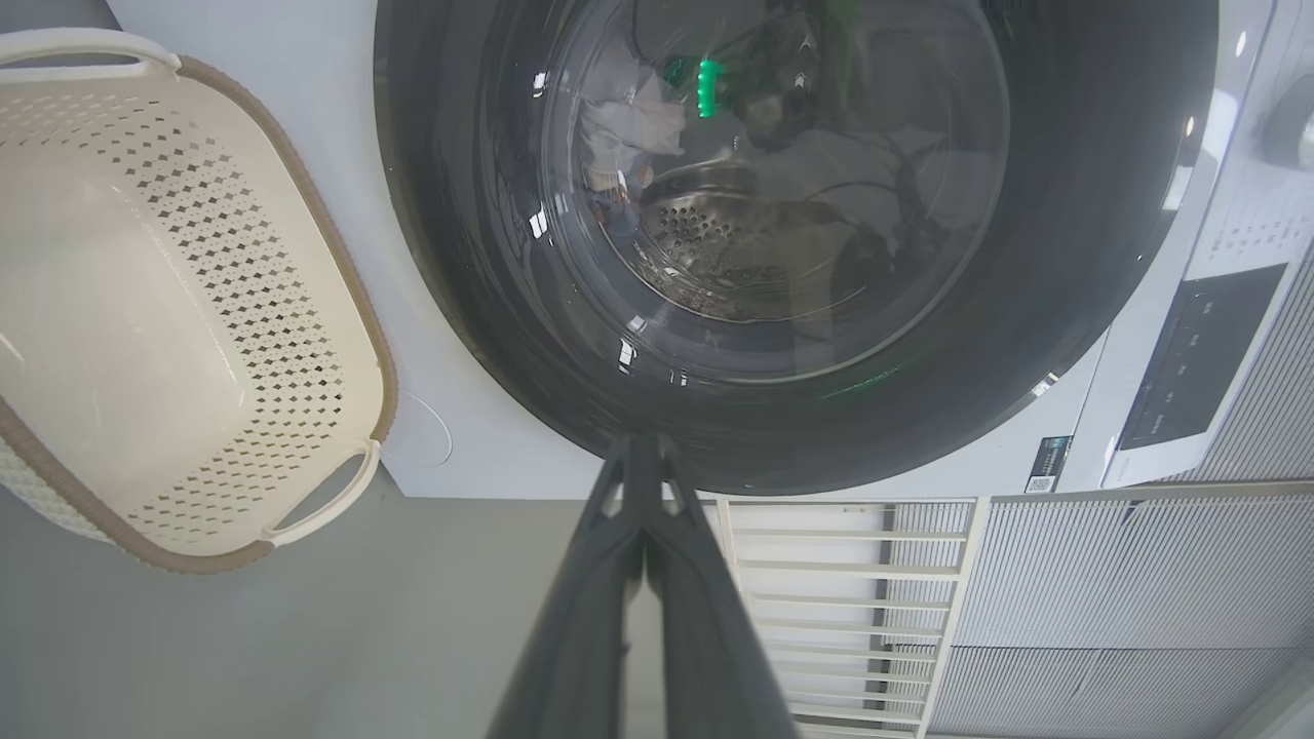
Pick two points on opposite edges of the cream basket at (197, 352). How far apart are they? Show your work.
True size ≈ 30.1 cm
Edge pixels: (197, 63), (197, 572)
Size in the image = 572 - 63 = 509 px
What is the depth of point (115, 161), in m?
0.329
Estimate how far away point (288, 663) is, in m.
0.434
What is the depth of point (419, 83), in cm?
28.9
